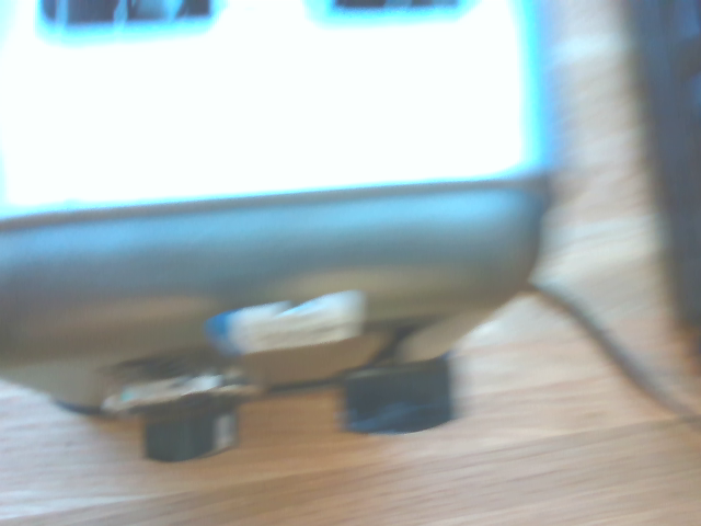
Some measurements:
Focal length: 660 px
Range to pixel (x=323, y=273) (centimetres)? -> The depth is 14.7 cm.
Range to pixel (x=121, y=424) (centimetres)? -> The depth is 29.7 cm.
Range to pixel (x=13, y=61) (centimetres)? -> The depth is 14.0 cm.
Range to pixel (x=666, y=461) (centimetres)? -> The depth is 32.0 cm.
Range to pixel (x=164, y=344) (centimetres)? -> The depth is 15.4 cm.
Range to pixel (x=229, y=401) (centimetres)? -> The depth is 24.0 cm.
